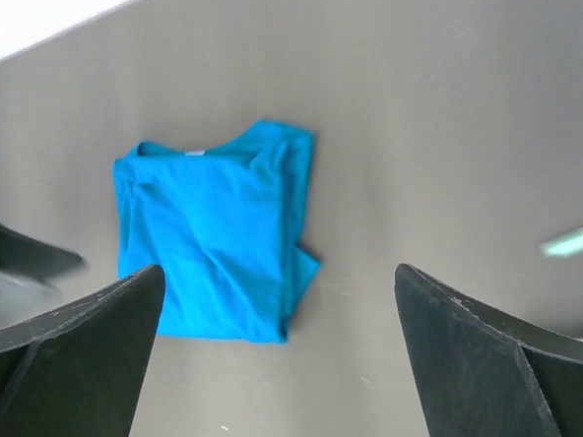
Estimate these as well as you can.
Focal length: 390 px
### depth from camera for the blue t-shirt @ column 215, row 241
Round it.
15 in.

### Pick the nearer of the spot at pixel column 293, row 116 and the spot at pixel column 566, row 289.
The spot at pixel column 566, row 289.

### Report the depth value at the spot at pixel column 442, row 169. Round it.
14 in.

### Tell me the distance between the camera and the spot at pixel column 129, row 98. Round it.
18 in.

